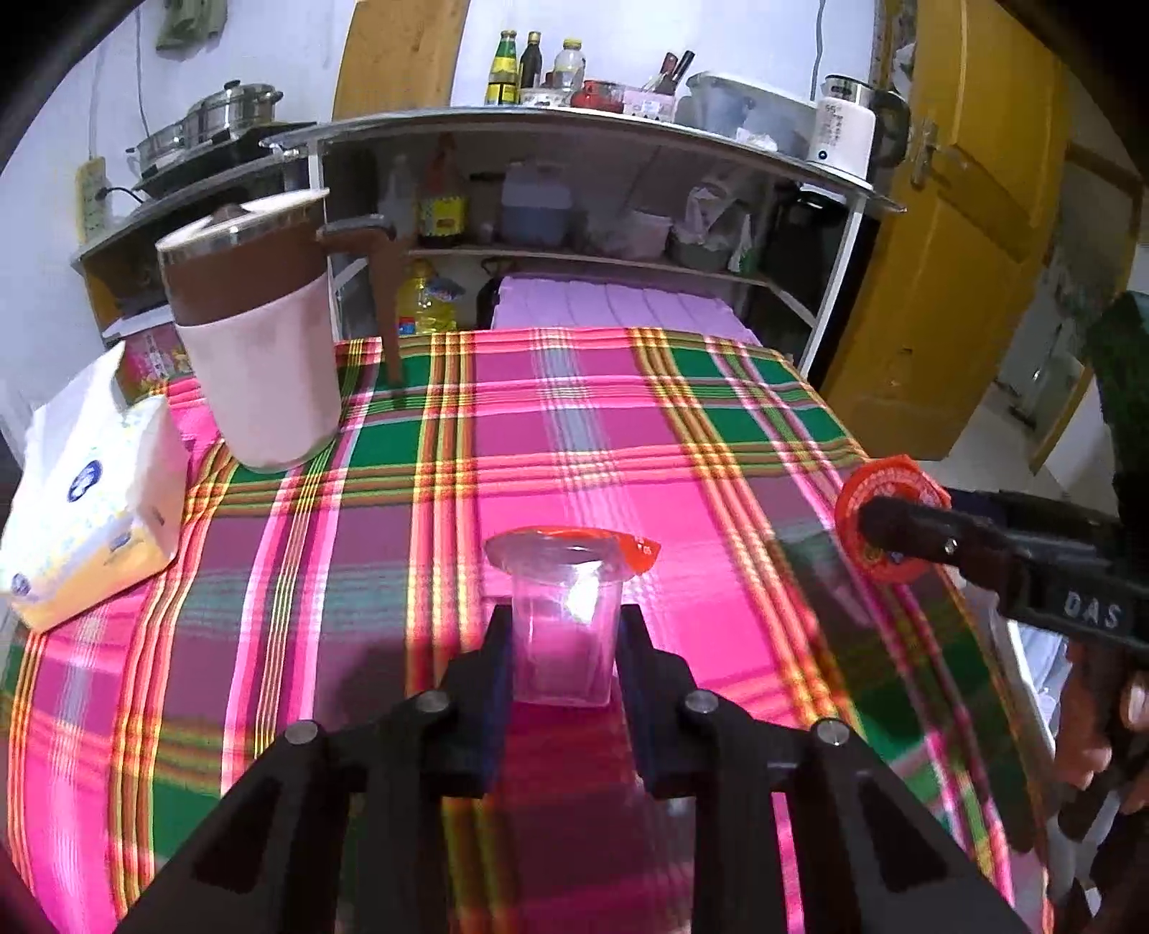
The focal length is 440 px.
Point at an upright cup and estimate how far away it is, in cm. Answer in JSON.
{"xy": [568, 633], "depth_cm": 11.2}
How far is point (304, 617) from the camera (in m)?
0.15
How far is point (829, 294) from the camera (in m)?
0.72
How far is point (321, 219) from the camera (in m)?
0.14
